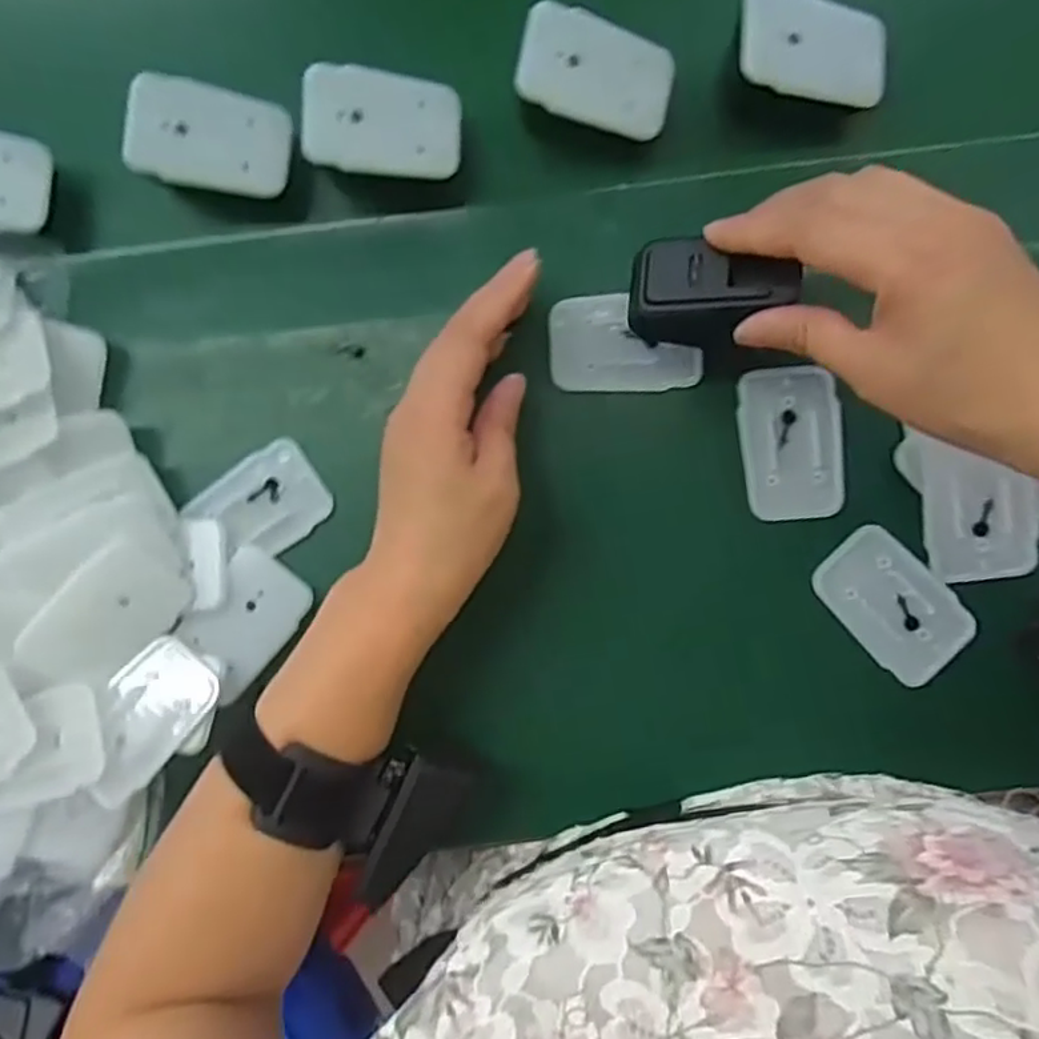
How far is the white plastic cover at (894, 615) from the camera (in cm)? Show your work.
Edge pixels: (836, 548), (950, 662)
Real span ≈ 7.4 cm
Span in pixels = sqrt((950 - 836)^2 + (662 - 548)^2) = 161 px
Focal length ≈ 760 px
Depth = focal length * real span / span in pixels = 760 * 7.4 / 161 = 34.9 cm
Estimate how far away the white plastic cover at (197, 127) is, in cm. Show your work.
Edge pixels: (123, 123), (291, 151)
Real span ≈ 7.8 cm
Span in pixels = sqrt((291 - 123)^2 + (151 - 123)^2) = 170 px
Depth = focal length * real span / span in pixels = 760 * 7.8 / 170 = 34.9 cm
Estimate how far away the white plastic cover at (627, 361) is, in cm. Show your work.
Edge pixels: (549, 352), (702, 353)
Real span ≈ 7.1 cm
Span in pixels = sqrt((702 - 549)^2 + (353 - 352)^2) = 153 px
Depth = focal length * real span / span in pixels = 760 * 7.1 / 153 = 35.3 cm
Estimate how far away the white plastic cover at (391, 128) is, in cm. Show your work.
Edge pixels: (301, 113), (460, 129)
Real span ≈ 7.2 cm
Span in pixels = sqrt((460 - 301)^2 + (129 - 113)^2) = 160 px
Depth = focal length * real span / span in pixels = 760 * 7.2 / 160 = 34.2 cm
